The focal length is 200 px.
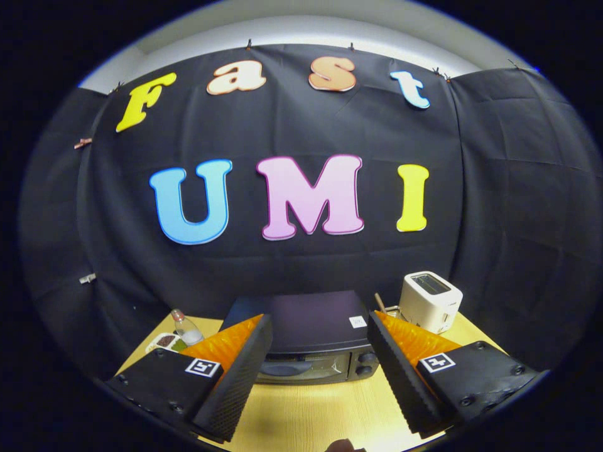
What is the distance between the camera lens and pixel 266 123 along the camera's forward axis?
620mm

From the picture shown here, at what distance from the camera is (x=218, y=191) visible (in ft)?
2.117

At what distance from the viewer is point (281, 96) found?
0.599m

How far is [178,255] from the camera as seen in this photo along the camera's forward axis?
66.6 centimetres

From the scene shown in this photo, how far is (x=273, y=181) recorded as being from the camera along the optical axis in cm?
65.6

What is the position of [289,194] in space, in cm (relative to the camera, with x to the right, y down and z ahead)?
(-4.0, -11.8, 66.8)

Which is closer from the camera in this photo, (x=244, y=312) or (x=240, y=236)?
(x=244, y=312)

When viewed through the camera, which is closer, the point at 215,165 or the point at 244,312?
the point at 244,312

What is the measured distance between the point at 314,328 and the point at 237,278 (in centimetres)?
42.9

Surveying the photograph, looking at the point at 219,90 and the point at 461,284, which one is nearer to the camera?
the point at 219,90

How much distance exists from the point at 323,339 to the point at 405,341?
0.939 feet

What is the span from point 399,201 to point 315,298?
507 millimetres

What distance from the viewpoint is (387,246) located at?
72.2cm

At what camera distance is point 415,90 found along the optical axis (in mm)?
579

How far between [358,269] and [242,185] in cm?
54.3

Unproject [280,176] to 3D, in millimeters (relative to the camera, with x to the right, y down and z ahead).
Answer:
(-72, -190, 655)

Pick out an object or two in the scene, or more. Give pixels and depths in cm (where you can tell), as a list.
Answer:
- bench [314,418]
- toaster oven [314,342]: 31.2 cm

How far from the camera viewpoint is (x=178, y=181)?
62.4 centimetres
